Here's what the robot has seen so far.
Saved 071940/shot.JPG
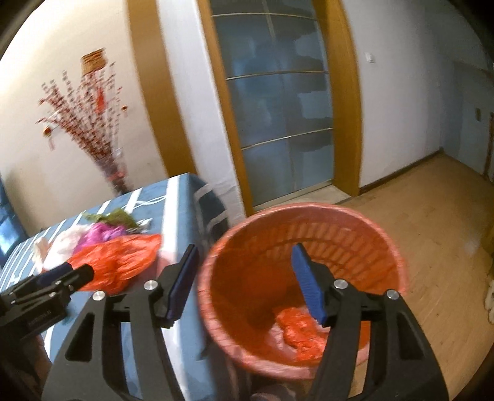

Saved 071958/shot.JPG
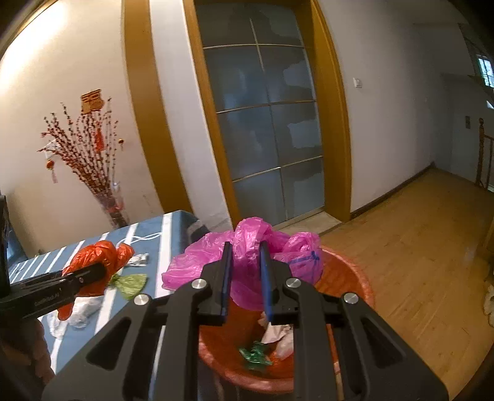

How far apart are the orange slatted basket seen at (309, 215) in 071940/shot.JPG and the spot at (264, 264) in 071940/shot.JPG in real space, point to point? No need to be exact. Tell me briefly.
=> Just about 13 cm.
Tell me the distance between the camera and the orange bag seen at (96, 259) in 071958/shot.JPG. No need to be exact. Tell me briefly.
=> I'd say 15 cm.
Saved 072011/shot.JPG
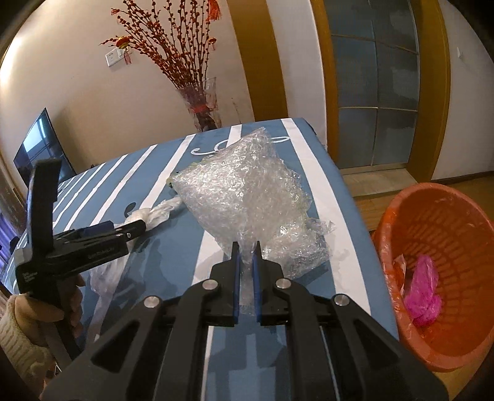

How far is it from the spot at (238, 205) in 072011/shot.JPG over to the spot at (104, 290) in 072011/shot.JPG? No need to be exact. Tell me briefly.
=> Around 21 cm, point to point.
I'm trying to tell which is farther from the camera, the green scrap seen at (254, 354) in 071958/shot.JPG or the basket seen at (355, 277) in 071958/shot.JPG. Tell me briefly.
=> Farther: the green scrap
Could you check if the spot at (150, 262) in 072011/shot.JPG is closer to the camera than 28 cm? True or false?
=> True.
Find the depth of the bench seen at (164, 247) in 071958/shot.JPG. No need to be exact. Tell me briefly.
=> Depth: 42 cm.
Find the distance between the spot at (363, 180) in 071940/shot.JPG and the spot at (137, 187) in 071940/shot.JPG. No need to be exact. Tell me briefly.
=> About 172 cm, straight-line.
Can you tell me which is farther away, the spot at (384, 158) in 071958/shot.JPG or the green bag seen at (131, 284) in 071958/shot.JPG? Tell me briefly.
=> The spot at (384, 158) in 071958/shot.JPG.
